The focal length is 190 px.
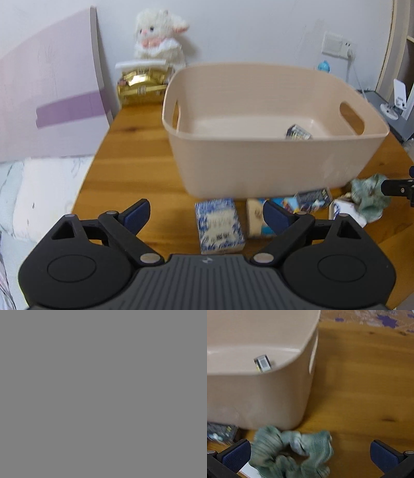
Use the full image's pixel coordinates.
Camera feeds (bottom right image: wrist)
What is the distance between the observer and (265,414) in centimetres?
19.3

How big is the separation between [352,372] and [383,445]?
211mm

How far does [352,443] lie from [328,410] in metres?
0.060

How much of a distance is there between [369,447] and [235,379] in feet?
0.576

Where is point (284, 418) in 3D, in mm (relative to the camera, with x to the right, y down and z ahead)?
(-29, 28, 205)

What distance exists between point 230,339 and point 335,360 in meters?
0.218

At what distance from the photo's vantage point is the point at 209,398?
0.177m

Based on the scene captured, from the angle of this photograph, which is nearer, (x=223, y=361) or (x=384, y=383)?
(x=384, y=383)

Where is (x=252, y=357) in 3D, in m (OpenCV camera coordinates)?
(-0.111, -0.070, 0.340)

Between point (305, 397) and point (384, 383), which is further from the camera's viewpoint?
point (384, 383)

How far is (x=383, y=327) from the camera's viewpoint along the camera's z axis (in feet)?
1.382

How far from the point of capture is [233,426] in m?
0.222

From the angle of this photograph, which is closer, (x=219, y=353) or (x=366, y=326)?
(x=219, y=353)

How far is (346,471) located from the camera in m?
0.204

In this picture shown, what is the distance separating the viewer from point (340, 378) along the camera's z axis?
303 millimetres

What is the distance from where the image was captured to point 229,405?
184 mm

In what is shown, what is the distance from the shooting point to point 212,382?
0.154 meters
